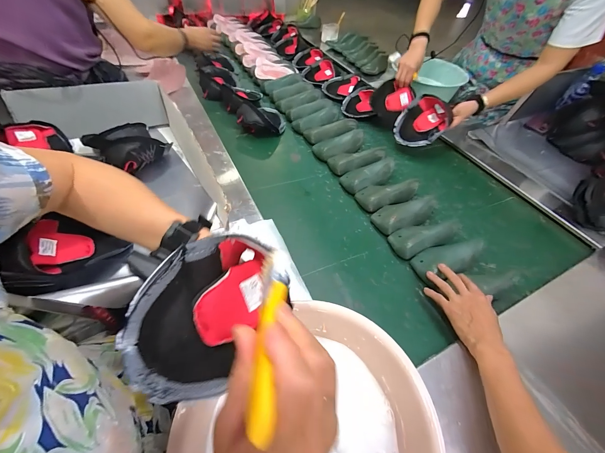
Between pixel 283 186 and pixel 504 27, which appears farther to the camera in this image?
pixel 504 27

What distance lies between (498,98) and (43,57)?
136.8cm

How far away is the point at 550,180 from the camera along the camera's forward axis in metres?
0.933

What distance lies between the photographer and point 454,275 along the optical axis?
0.581 meters

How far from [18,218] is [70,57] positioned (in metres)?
0.799

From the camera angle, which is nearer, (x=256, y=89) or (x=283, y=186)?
(x=283, y=186)

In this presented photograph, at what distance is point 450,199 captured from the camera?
856 mm

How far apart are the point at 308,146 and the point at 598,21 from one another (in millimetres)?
866

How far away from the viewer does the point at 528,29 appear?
900 millimetres

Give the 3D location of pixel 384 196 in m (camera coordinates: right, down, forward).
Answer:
(0.232, -0.086, 0.768)

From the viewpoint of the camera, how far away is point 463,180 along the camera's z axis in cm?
92.6

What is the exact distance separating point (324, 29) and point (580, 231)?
65.56 inches

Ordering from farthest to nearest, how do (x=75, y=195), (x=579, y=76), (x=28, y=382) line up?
(x=579, y=76) > (x=75, y=195) > (x=28, y=382)

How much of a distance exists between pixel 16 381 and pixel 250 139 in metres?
0.879

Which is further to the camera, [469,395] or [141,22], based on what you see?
[141,22]

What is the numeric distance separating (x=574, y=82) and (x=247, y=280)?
1599 mm

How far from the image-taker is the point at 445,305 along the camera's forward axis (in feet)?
1.792

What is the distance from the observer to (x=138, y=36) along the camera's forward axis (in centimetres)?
83.0

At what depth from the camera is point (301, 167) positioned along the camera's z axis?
887 mm

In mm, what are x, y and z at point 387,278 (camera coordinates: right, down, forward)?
(201, 123, 643)

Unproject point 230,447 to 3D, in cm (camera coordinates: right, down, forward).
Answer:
(-4.1, 12.8, 15.7)

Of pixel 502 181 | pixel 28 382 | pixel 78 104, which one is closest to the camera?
pixel 28 382

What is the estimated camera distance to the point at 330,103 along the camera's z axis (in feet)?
3.448
